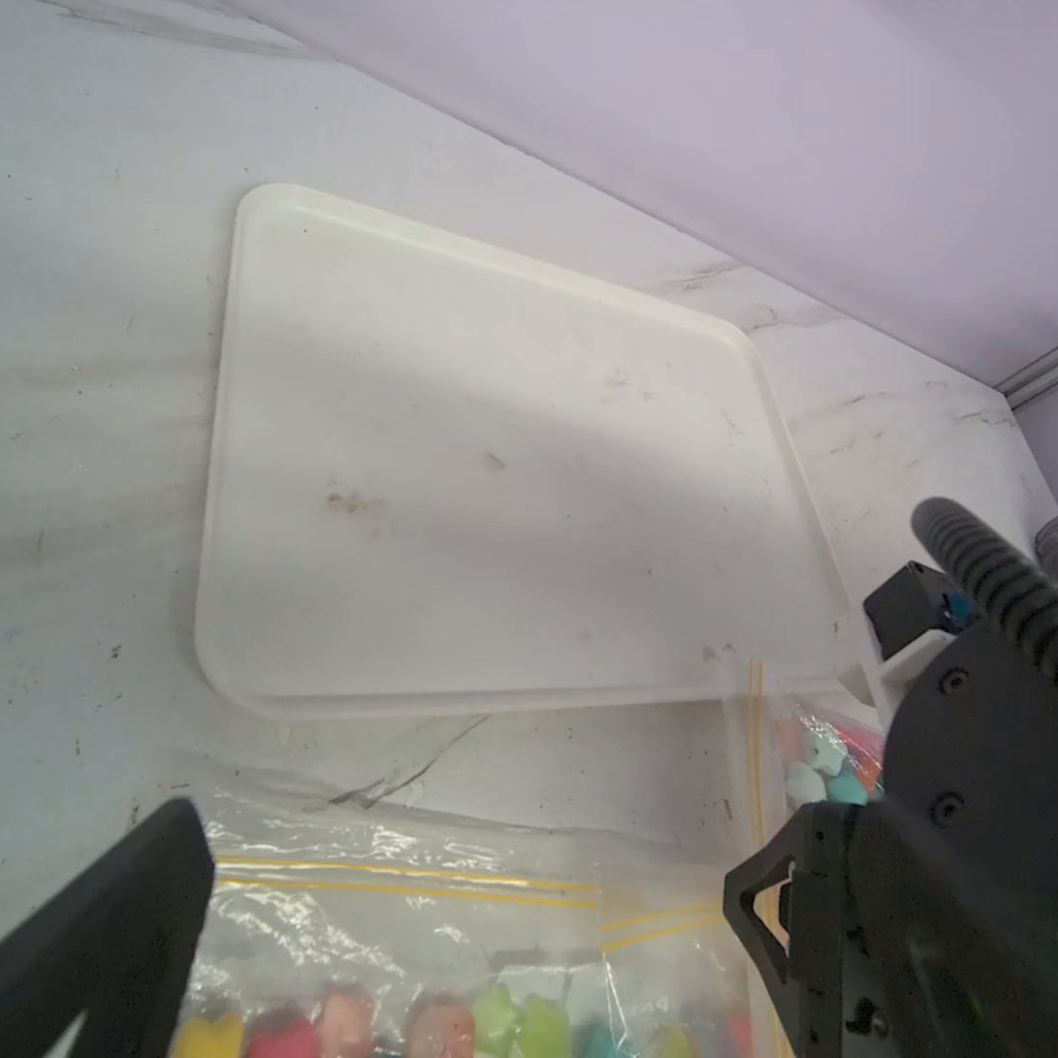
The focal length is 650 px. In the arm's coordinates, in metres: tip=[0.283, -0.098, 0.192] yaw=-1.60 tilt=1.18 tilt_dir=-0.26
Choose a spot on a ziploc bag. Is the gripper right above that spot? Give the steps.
Ziploc bag: pixel (385, 922)
Where the gripper would land: (295, 926)
Gap right in the picture ≈ 0.031 m
Gap up in the picture ≈ 0.002 m
Picture right, in the arm's axes = (cos(yaw), sin(yaw)) = (cos(-1.60), sin(-1.60)) = (-0.029, -1.000)
Picture up, in the arm's axes = (-sin(yaw), cos(yaw)) = (1.000, -0.029)
Move = gap right * picture right + gap up * picture up = 0.031 * (-0.029, -1.000) + 0.002 * (1.000, -0.029) = (0.001, -0.031) m
Target = tip + move = (0.283, -0.098) + (0.001, -0.031) = (0.284, -0.129) m
Length of the move = sqrt(0.001^2 + (-0.031)^2) = 0.031 m
Lined up (within 0.02 m)? 0.031 >= 0.02, so no
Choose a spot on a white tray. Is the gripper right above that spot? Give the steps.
White tray: pixel (514, 518)
Where the gripper would land: (295, 926)
Gap right in the picture ≈ 0.073 m
Gap up in the picture ≈ 0.167 m
Picture right, in the arm's axes = (cos(yaw), sin(yaw)) = (cos(-1.60), sin(-1.60)) = (-0.029, -1.000)
Picture up, in the arm's axes = (-sin(yaw), cos(yaw)) = (1.000, -0.029)
Move = gap right * picture right + gap up * picture up = 0.073 * (-0.029, -1.000) + 0.167 * (1.000, -0.029) = (0.165, -0.078) m
Target = tip + move = (0.283, -0.098) + (0.165, -0.078) = (0.448, -0.176) m
Length of the move = sqrt(0.165^2 + (-0.078)^2) = 0.183 m
Lined up (within 0.02 m)? 0.183 >= 0.02, so no
